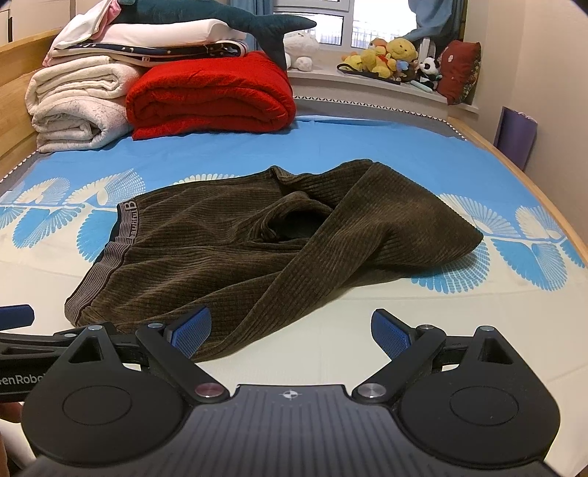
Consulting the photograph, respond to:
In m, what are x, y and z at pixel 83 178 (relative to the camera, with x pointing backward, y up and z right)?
(-0.628, 0.205, -0.621)

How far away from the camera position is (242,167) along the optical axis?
2.173ft

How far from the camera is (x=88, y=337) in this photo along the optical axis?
0.072 meters

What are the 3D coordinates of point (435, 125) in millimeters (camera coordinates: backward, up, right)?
(-1083, 575, 681)

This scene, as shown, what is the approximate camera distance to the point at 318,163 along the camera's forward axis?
0.691 metres

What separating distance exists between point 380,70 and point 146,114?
1183mm

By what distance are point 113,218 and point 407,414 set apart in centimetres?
61.1

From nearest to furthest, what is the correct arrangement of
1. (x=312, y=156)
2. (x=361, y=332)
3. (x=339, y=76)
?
(x=361, y=332)
(x=312, y=156)
(x=339, y=76)

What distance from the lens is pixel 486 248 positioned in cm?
46.7

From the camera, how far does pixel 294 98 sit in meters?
1.194

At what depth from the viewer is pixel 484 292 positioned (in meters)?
0.387

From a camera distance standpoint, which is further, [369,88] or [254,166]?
[369,88]

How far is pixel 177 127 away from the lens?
2.628 feet

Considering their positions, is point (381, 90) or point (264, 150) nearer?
point (264, 150)

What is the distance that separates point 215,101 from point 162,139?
227 millimetres

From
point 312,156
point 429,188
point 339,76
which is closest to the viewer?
point 429,188

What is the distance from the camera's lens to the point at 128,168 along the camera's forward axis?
656 mm

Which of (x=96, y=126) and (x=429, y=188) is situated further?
(x=96, y=126)

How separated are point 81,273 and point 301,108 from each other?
1.031 m

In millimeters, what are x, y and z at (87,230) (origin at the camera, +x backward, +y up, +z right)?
(-464, 34, -432)

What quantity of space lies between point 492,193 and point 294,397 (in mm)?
849

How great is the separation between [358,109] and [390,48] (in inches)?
20.82

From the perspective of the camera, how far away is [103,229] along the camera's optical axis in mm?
469
